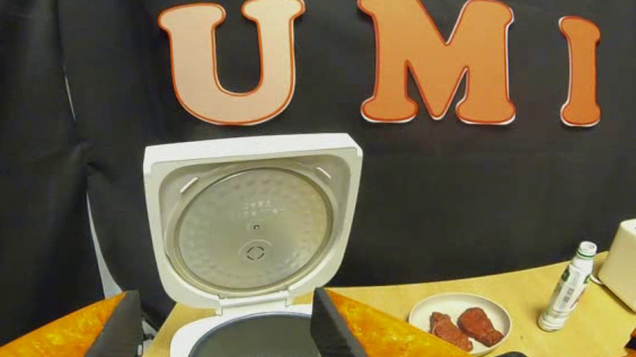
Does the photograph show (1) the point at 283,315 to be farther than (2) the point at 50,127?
No

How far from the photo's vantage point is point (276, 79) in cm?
69.2

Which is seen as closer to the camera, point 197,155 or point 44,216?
point 197,155

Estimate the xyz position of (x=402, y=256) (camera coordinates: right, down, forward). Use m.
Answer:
(0.198, 0.199, 0.794)

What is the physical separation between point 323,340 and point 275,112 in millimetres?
630

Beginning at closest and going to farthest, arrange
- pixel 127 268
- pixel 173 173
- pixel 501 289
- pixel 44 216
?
pixel 173 173, pixel 44 216, pixel 501 289, pixel 127 268

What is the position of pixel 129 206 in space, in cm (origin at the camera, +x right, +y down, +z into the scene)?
(-49.2, 9.2, 85.4)

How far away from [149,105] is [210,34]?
252 millimetres

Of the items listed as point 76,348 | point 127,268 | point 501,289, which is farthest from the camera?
point 127,268

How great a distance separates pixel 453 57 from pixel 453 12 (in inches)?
4.31

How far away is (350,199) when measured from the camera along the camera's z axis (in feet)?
1.316

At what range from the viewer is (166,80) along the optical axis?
732 mm

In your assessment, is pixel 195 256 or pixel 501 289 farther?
pixel 501 289

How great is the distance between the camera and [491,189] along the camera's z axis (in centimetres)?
75.6

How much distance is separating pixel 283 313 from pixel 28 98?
72.1cm

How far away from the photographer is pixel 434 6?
0.636 m

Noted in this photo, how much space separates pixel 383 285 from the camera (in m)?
0.825

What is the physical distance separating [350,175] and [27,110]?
704 millimetres

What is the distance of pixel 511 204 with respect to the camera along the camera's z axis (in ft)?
2.542

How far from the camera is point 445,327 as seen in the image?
0.583 meters

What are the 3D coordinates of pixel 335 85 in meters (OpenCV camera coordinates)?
(0.040, -0.206, 0.688)

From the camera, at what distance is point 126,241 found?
88.9cm

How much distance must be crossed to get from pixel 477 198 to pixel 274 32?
59.3 centimetres
